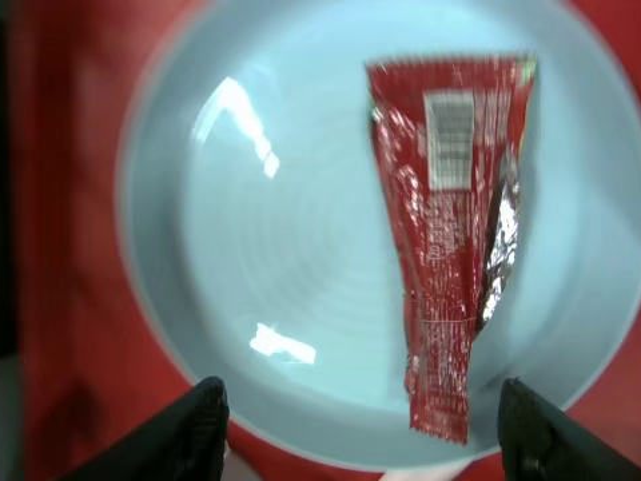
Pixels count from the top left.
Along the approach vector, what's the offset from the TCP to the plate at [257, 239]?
8.8 cm more.
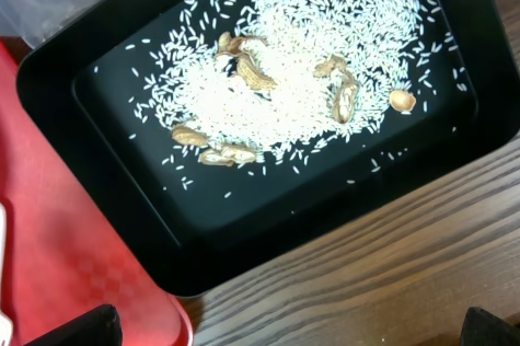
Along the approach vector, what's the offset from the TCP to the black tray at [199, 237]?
17.1 cm more.
